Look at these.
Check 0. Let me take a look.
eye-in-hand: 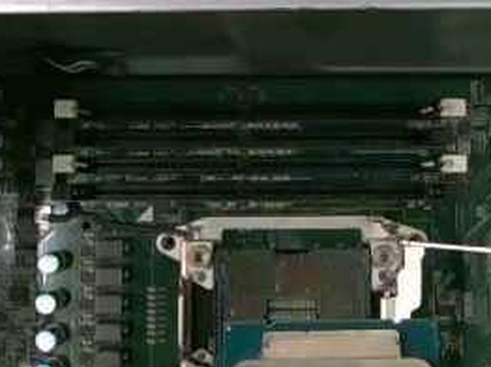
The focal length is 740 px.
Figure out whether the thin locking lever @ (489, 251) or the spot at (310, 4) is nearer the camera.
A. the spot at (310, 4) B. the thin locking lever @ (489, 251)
A

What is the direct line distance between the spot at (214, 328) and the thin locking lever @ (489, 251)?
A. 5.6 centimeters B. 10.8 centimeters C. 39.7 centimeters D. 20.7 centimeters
B

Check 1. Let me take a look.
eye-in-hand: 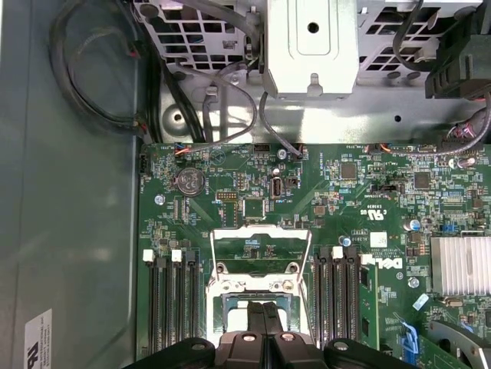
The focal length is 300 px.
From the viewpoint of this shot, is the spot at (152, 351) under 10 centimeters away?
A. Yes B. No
B

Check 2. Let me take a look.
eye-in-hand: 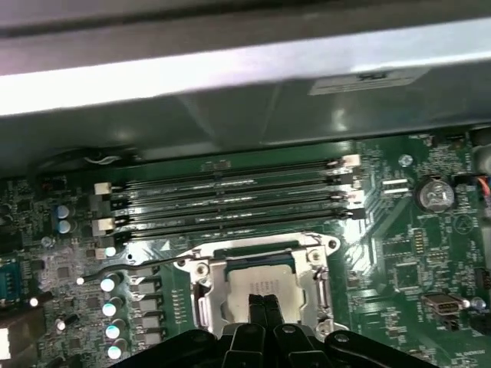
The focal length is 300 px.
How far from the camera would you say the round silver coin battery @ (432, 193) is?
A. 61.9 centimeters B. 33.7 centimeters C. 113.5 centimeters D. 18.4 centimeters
D

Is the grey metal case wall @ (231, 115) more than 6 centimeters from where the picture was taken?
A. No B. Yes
B

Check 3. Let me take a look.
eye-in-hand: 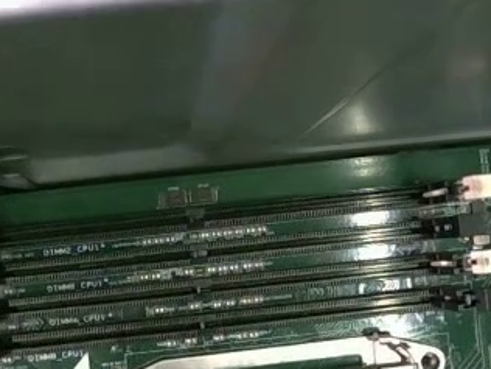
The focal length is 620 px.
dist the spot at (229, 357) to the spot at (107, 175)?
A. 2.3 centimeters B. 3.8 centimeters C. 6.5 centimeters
C

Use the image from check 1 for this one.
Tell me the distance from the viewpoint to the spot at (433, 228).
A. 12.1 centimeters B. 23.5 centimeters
B

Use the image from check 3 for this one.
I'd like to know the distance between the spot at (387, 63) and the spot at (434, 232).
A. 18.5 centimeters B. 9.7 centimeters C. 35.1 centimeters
B

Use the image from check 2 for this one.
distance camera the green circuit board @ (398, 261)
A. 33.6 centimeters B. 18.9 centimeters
B

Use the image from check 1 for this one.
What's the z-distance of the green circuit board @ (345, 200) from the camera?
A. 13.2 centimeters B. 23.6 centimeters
B

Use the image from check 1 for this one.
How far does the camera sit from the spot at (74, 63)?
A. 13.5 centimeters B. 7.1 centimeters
A

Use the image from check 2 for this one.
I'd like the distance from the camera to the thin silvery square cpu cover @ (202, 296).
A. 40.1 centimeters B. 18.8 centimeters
B

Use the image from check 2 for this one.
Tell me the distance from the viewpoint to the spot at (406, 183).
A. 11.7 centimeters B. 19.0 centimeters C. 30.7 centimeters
B

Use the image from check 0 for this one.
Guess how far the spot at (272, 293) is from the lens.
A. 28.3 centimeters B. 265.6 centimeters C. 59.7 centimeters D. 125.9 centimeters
A

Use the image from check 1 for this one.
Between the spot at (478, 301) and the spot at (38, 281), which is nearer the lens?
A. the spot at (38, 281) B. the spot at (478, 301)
A

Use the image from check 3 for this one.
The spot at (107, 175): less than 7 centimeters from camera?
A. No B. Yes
A

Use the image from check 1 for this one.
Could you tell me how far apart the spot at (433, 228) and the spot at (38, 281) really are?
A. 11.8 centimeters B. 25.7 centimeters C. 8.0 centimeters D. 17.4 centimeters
B

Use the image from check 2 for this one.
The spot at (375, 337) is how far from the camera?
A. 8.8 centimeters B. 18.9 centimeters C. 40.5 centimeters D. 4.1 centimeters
B

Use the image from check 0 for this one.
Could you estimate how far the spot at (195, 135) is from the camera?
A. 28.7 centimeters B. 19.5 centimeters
A

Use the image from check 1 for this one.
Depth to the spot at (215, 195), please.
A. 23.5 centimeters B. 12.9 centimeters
A

